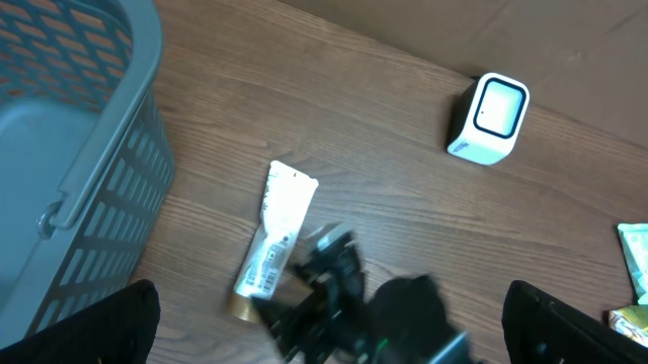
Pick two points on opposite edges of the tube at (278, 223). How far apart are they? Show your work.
Real span ~ 20.9 cm
Edges: (249, 320), (295, 170)
Apparent span = sqrt((295 - 249)**2 + (320 - 170)**2) = 157 px
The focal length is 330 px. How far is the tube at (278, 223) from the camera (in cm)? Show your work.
Depth = focal length * real span / apparent span = 330 * 20.9 / 157 = 43.9 cm
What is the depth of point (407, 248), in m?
0.504
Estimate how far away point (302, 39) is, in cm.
55.5
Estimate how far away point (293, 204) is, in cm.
45.5
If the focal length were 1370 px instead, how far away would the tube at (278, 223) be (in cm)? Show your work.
Depth = focal length * real span / apparent span = 1370 * 20.9 / 157 = 182.4 cm
